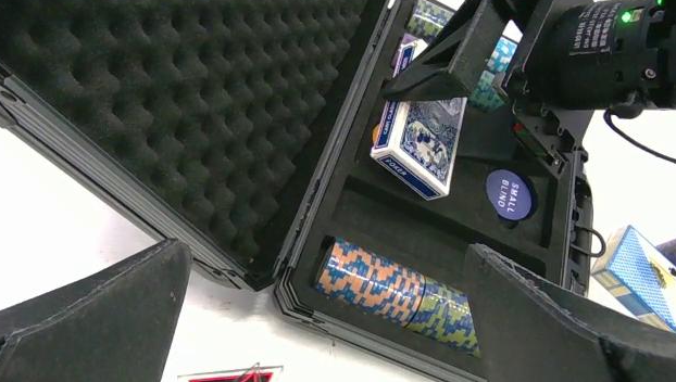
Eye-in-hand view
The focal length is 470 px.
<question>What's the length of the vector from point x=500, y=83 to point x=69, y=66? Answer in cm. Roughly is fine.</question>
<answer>Approx. 22 centimeters.</answer>
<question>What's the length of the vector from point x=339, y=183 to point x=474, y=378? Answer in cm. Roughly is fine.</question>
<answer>Approx. 16 centimeters.</answer>
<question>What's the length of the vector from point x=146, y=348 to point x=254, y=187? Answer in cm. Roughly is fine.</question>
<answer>Approx. 20 centimeters.</answer>
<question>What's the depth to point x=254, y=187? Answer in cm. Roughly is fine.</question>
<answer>Approx. 31 centimeters.</answer>
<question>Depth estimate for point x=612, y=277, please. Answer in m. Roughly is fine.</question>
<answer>Approx. 0.43 meters.</answer>
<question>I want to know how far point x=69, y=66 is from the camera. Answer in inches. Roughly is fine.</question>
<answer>Approx. 8 inches.</answer>
